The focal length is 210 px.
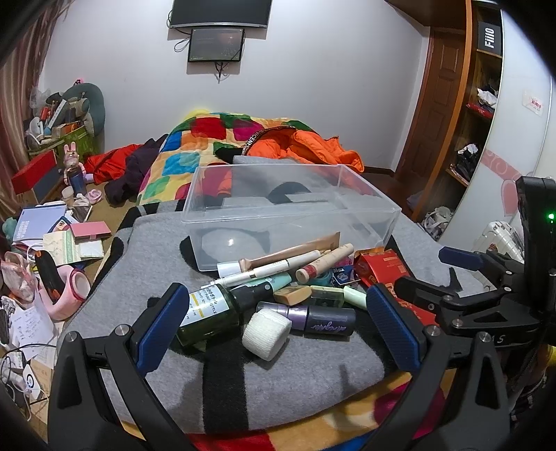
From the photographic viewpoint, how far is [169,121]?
145.2 centimetres

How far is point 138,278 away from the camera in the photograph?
0.20 m

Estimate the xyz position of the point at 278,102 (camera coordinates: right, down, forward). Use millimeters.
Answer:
(0, -1034, 1611)

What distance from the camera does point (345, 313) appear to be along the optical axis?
0.17 m

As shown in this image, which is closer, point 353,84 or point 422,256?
point 422,256

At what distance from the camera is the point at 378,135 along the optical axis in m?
2.04

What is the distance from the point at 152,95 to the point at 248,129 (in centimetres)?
113.9

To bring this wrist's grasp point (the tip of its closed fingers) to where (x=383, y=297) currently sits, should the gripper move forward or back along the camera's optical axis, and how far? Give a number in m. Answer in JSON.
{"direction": "back", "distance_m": 0.043}

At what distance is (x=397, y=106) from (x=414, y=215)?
133.1cm

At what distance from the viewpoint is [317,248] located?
237mm

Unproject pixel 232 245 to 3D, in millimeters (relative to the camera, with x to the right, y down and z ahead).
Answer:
(-47, 22, 217)

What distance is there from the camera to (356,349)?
6.32 inches

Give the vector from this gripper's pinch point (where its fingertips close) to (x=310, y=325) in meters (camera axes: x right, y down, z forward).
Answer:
(0.028, 0.052, 0.035)

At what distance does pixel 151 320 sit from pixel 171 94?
5.960 ft

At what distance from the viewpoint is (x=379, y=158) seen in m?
2.26

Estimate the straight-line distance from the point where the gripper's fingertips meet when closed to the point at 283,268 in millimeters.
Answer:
89

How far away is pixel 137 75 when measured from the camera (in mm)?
1085

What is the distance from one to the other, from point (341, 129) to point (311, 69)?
68.3 centimetres

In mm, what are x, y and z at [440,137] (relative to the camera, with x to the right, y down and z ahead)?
(1611, -855, 1528)

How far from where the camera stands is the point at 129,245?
0.25 m

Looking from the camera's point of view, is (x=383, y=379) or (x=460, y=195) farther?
(x=460, y=195)

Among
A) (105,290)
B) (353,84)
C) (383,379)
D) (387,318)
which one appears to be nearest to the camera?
(387,318)

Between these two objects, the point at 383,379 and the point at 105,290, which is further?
the point at 105,290

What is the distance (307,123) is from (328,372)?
6.486 ft

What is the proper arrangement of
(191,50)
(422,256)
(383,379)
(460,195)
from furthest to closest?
(460,195) → (191,50) → (422,256) → (383,379)

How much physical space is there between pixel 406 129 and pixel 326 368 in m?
2.66

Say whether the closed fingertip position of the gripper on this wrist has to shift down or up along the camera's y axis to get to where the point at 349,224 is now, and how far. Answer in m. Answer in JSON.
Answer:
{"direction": "up", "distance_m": 0.033}
